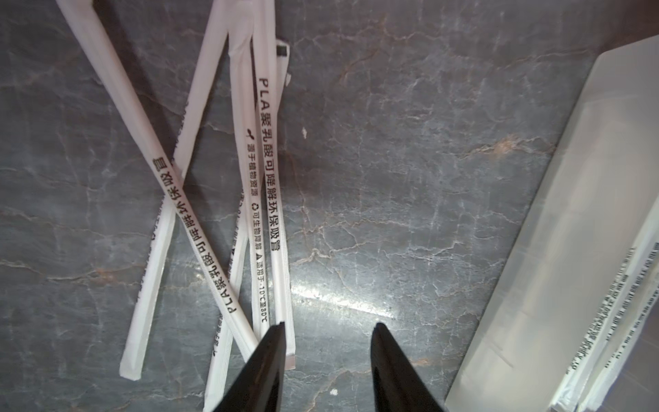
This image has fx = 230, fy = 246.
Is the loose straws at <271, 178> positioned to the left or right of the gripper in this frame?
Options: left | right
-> left
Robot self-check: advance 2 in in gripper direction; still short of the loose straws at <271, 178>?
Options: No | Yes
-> Yes
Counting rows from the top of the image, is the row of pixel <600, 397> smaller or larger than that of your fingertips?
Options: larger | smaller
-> larger
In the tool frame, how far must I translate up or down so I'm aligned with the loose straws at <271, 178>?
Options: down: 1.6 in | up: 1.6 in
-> up: 1.6 in
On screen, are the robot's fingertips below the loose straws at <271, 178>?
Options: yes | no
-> yes
